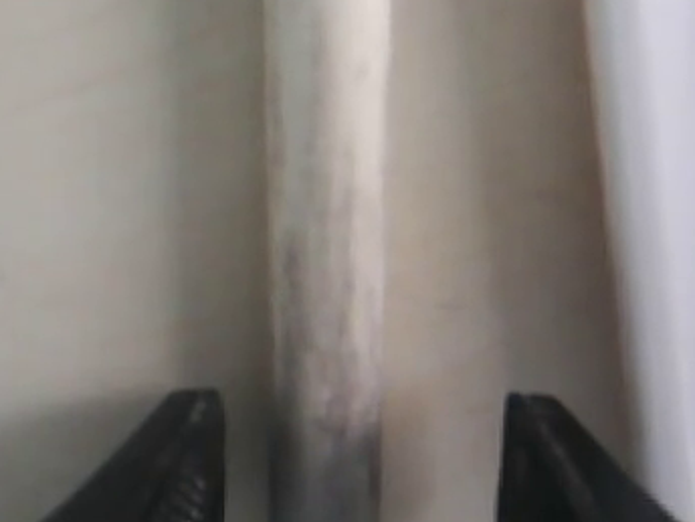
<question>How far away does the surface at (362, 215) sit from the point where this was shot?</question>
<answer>0.122 m</answer>
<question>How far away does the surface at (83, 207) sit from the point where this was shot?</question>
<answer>0.118 m</answer>
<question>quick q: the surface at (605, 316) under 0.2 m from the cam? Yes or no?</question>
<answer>yes</answer>
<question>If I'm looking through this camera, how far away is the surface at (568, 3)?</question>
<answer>0.119 m</answer>
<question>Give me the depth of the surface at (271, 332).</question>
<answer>0.126 m</answer>
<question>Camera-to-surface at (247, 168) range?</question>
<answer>0.120 m</answer>
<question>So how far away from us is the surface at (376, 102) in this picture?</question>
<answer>0.118 m</answer>
